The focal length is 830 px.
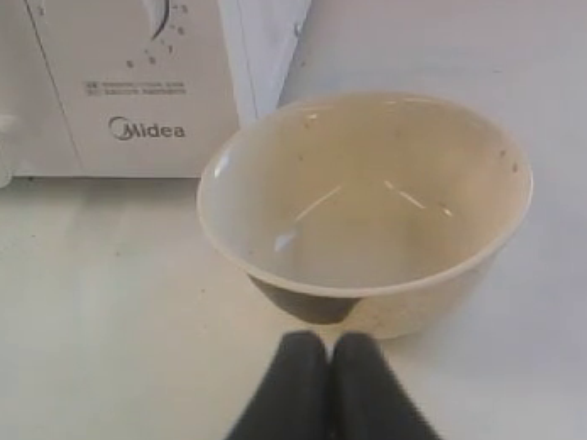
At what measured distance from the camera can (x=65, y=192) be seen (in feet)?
1.40

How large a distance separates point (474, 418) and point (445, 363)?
1.07 inches

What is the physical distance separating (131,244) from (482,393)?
175 millimetres

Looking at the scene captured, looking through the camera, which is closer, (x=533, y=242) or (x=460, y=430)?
(x=460, y=430)

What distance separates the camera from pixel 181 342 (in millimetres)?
342

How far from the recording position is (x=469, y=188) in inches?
13.90

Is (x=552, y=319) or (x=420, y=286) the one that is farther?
(x=552, y=319)

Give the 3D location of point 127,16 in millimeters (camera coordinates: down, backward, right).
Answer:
(-81, -329, -66)

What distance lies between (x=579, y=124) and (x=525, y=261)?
11.8 centimetres

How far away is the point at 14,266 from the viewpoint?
0.39 m

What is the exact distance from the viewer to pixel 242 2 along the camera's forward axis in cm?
37.0

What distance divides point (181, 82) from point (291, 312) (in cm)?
12.2

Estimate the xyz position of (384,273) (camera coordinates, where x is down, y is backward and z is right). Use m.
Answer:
(0.023, -0.354, 0.039)

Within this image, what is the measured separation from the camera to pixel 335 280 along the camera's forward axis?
35.4 cm

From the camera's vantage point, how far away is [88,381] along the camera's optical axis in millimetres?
330

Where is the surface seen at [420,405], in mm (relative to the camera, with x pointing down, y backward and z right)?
(67, -308, 46)

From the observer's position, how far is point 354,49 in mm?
525

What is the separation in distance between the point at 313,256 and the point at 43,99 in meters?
0.14

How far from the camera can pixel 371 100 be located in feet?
1.20

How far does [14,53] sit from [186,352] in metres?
0.15

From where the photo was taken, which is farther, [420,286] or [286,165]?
[286,165]
